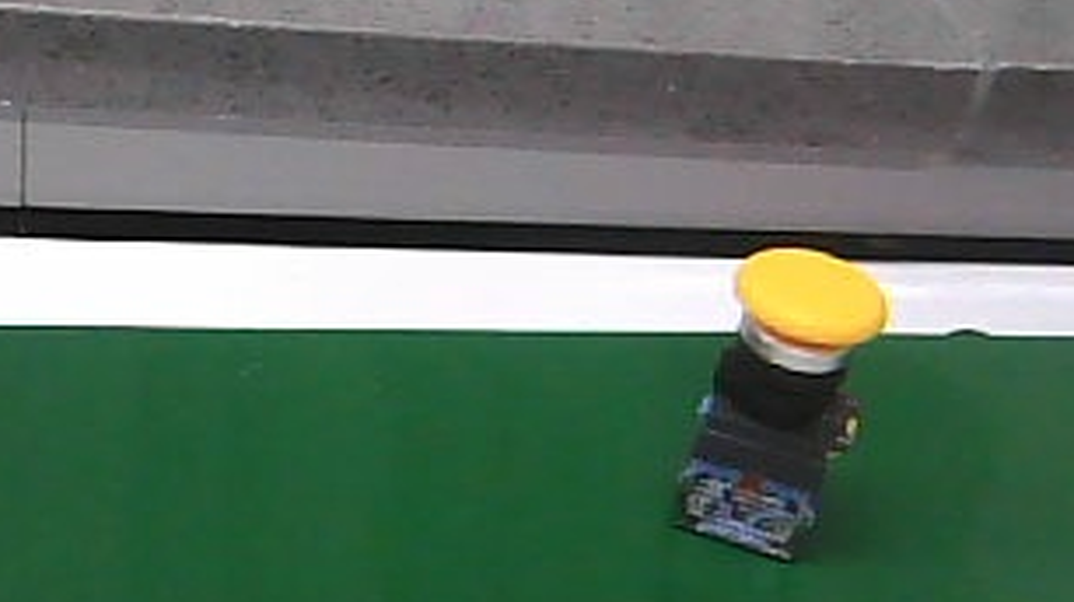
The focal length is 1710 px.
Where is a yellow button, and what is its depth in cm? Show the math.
Position in the image: (816, 299)
Endpoints: (743, 299), (886, 299)
Size in the image = 886 - 743 = 143 px
Real size ~ 3.7 cm
Depth = focal length * real size / size in the image = 1710 * 3.7 / 143 = 44.2 cm
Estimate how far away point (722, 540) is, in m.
0.456
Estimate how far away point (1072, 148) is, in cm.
71.3
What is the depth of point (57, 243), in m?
0.658
